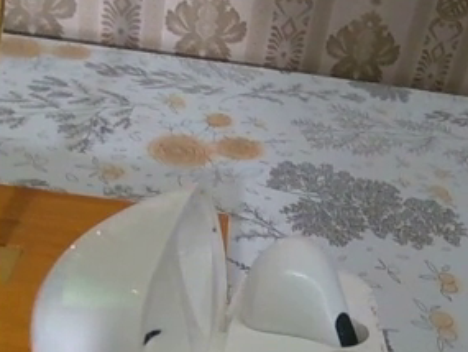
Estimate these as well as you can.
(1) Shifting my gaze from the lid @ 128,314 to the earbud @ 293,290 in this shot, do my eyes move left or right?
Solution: Right.
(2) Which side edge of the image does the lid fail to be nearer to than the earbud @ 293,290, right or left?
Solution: Right.
